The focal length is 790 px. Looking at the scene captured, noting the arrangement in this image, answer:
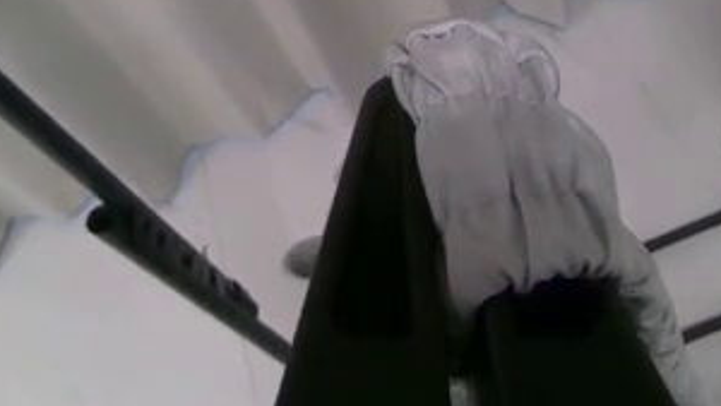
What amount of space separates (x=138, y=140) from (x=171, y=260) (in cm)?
77.4

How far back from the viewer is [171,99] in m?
1.41

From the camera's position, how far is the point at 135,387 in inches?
53.64

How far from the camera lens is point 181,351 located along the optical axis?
1.37m

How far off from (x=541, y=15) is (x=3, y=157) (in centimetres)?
100.6

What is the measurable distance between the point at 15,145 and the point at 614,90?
1051 mm

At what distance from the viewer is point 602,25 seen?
55.89 inches

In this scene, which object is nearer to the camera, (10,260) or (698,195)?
(698,195)

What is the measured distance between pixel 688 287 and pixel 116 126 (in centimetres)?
97.0

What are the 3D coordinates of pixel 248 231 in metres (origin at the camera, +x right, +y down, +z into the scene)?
(-0.200, 0.050, 1.428)

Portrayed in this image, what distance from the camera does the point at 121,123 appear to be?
53.68 inches

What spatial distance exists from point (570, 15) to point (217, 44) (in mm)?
661

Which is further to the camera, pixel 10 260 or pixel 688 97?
pixel 10 260

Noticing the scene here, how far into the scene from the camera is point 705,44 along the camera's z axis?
1.35 meters

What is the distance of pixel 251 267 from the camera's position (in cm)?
139.2

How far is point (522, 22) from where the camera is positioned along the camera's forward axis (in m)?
1.43

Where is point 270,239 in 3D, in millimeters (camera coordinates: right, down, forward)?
(-159, 62, 1410)

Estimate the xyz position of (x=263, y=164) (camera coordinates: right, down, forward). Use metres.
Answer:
(-0.182, -0.075, 1.482)

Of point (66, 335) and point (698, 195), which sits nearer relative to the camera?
point (698, 195)

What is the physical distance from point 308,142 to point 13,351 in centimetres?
65.7

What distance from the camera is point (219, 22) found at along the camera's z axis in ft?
4.14
